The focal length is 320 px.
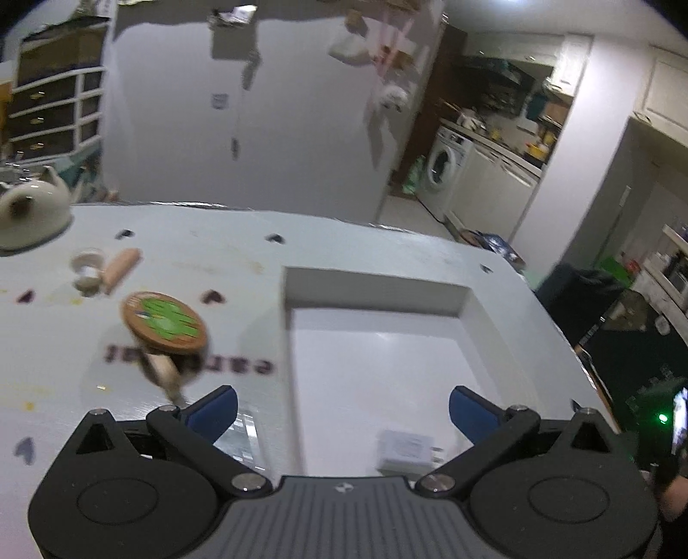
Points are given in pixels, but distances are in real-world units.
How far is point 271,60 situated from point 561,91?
1.76m

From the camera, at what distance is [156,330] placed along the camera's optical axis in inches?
10.57

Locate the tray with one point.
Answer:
(379, 293)

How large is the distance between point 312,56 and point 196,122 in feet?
1.50

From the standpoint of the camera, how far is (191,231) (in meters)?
0.47

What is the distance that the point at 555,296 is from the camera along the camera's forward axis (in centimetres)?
56.8

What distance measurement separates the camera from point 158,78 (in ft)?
2.42

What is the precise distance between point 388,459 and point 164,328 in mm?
242

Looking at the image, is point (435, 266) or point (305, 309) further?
point (435, 266)

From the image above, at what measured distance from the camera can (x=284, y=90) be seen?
0.88m

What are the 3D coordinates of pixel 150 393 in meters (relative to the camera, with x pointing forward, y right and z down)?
(0.263, -0.186, 0.076)

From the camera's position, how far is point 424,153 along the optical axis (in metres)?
3.02

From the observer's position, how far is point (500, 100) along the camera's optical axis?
2.36 meters

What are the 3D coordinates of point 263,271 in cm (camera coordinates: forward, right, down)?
(44.0, -11.2, -5.9)

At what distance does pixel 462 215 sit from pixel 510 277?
2063mm

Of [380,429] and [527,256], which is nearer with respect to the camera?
[380,429]

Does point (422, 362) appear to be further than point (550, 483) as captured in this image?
Yes

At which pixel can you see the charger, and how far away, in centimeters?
(406,449), 26.2 centimeters

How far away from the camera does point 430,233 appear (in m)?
2.53
